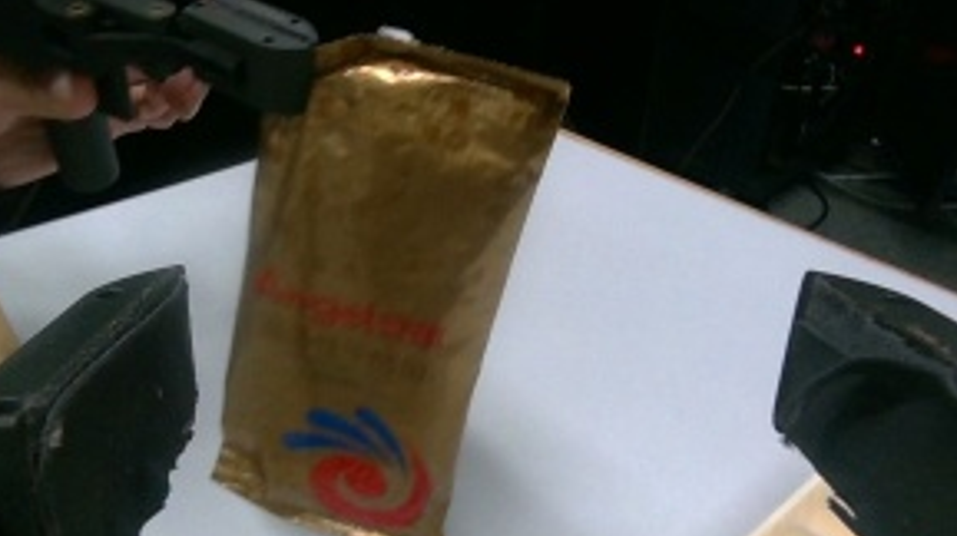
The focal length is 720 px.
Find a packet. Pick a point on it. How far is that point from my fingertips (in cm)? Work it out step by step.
Where the fingertips would meet: at (469, 329), depth ≈ 11.2 cm
Packet: at (395, 180), depth ≈ 20.3 cm
Ahead = object depth − fingertip depth = 20.3 − 11.2 = 9.1 cm
Right of the fingertips ≈ -1.3 cm
Down from the fingertips ≈ -3.5 cm
Distance = √(ahead² + right² + down²) = √(9.1² + (-1.3)² + (-3.5)²) = 9.8 cm
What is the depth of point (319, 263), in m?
0.221
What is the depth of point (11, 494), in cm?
6.2
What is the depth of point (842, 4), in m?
1.852
